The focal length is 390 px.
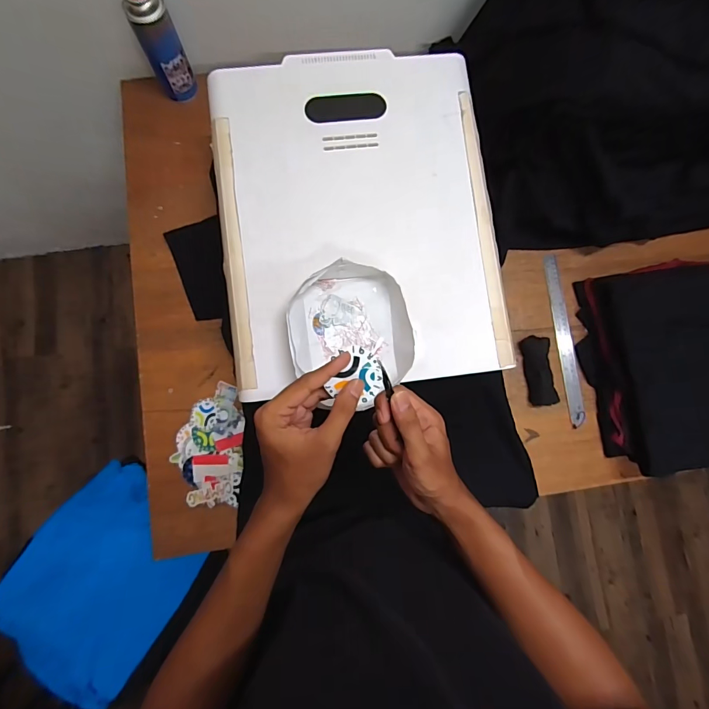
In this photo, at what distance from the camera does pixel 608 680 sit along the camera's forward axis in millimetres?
344

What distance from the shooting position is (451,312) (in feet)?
1.900

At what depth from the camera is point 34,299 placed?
1500 millimetres

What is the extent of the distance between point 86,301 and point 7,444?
57.8 cm

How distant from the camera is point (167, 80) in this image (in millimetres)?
730

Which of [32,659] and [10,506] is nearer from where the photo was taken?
[32,659]

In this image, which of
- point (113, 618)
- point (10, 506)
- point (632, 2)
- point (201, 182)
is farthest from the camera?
point (10, 506)

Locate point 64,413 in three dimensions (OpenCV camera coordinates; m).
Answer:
(-1.083, 0.221, 1.469)

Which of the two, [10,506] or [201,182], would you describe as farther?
[10,506]

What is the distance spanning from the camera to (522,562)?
15.10 inches

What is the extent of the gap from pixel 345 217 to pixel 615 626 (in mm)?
1787

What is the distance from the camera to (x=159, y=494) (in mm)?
666

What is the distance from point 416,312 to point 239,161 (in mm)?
342

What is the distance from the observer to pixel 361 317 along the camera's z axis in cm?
55.7

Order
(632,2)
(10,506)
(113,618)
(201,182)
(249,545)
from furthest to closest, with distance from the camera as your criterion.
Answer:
(10,506)
(113,618)
(201,182)
(632,2)
(249,545)

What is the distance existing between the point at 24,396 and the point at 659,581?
2.454 metres

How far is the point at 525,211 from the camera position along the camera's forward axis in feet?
2.299

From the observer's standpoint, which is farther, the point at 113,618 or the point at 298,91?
the point at 113,618

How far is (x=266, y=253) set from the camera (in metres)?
0.569

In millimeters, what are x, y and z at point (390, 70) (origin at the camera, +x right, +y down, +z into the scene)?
(55, -436, 605)

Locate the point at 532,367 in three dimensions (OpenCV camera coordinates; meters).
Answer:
(0.331, 0.023, 0.729)

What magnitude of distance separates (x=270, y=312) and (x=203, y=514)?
0.375m

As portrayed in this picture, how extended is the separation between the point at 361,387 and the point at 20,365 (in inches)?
65.69
